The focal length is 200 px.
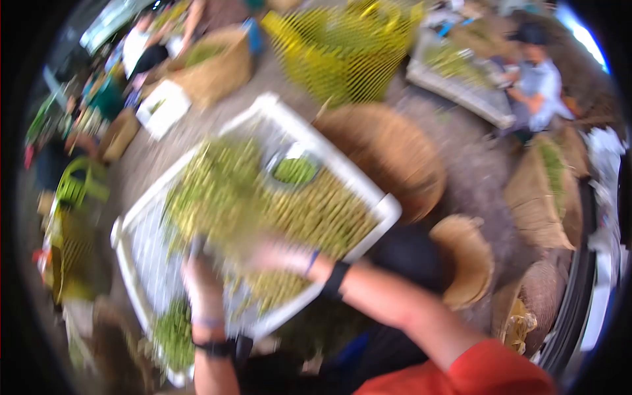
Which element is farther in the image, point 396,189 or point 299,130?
point 396,189

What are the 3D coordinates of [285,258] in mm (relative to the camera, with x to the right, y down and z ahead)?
(-63, 94, 306)

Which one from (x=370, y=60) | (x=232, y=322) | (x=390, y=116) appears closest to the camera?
(x=232, y=322)

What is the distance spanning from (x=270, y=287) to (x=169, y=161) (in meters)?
1.072

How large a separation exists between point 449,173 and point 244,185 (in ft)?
3.167

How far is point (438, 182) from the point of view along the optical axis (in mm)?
680

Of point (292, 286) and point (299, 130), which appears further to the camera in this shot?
point (299, 130)

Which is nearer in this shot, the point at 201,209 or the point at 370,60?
the point at 201,209

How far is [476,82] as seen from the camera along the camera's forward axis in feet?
2.449

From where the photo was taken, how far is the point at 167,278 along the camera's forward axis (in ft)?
1.395

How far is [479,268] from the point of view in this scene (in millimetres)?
568

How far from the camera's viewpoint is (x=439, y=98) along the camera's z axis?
3.789ft

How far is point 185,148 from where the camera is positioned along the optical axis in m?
0.983

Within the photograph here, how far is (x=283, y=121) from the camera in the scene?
0.621m

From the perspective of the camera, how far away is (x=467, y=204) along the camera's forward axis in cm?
87.6

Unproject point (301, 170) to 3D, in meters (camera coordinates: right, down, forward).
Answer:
(-0.064, -0.076, 0.546)

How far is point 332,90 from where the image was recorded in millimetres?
770

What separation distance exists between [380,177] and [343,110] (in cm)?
35.0

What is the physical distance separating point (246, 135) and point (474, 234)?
2.821ft

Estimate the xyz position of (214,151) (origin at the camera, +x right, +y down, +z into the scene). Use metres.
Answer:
(-0.333, -0.142, 0.530)

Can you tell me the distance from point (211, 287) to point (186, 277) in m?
0.046

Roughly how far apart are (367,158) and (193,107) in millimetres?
1197

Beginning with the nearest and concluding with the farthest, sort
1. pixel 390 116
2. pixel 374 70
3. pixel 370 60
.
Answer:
1. pixel 370 60
2. pixel 374 70
3. pixel 390 116
